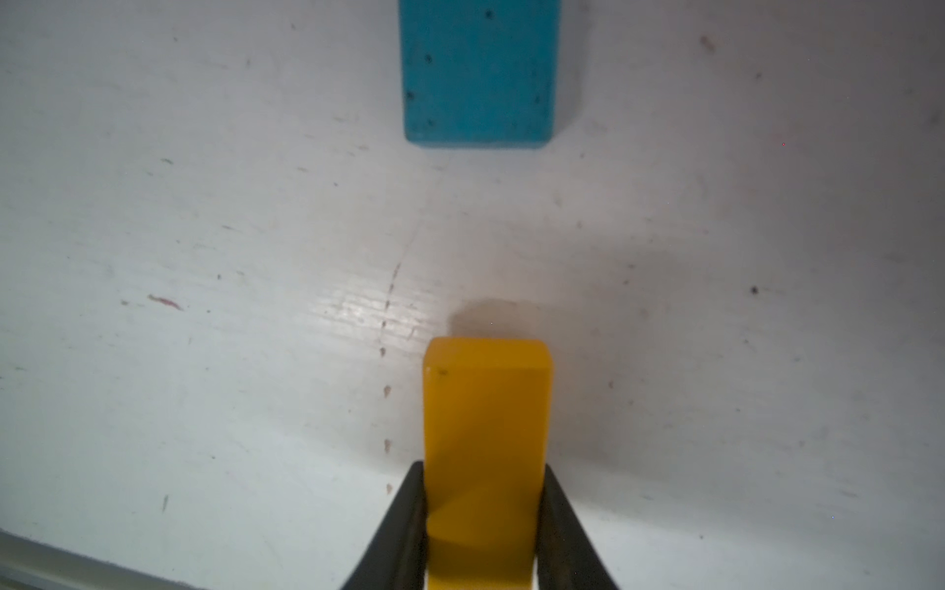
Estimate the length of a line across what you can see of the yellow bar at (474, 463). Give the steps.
Actual size ≈ 2.8 cm
Edge pixels: (425, 463), (544, 463)
Apparent size = 544 − 425 = 119 px
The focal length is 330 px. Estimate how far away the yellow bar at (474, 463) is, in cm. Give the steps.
Distance from the camera = focal length × actual size ÷ apparent size = 330 × 2.8 ÷ 119 = 7.8 cm
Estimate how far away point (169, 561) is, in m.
0.13
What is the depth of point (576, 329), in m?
0.09
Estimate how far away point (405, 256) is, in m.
0.09
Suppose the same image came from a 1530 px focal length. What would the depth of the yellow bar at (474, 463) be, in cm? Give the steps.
Distance from the camera = focal length × actual size ÷ apparent size = 1530 × 2.8 ÷ 119 = 36.0 cm
